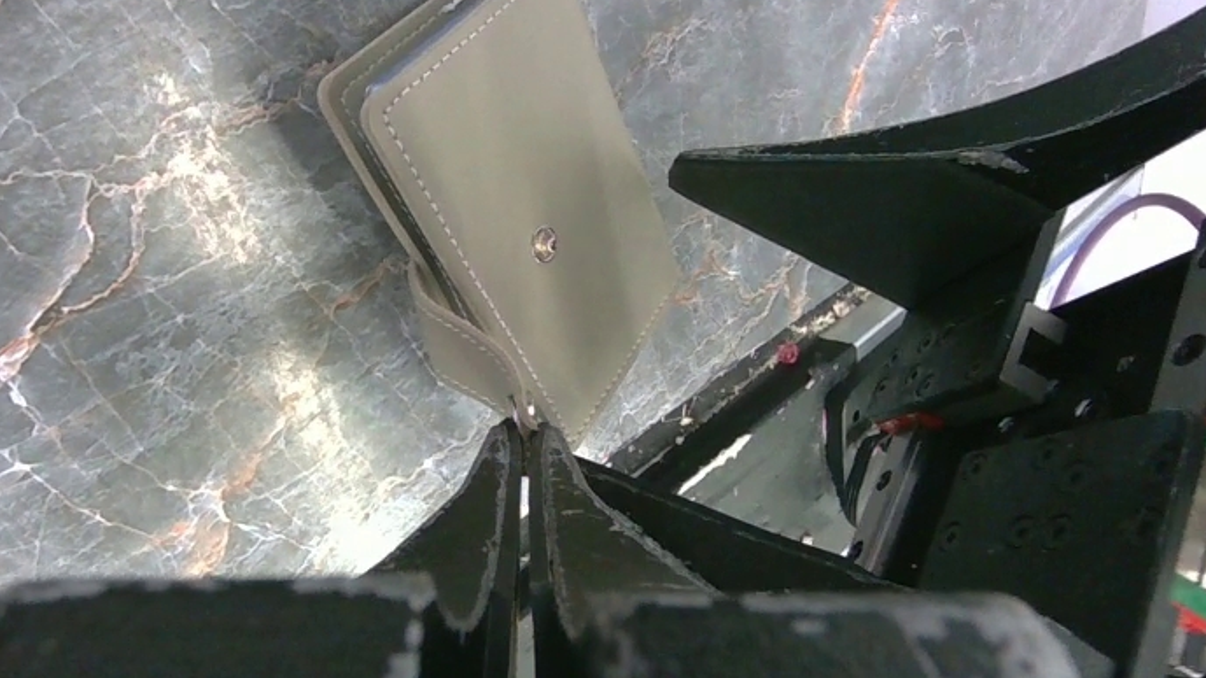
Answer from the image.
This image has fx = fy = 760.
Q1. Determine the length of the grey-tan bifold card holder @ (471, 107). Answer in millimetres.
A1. Roughly 108 millimetres.

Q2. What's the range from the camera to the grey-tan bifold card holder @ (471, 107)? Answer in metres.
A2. Its depth is about 0.156 metres.

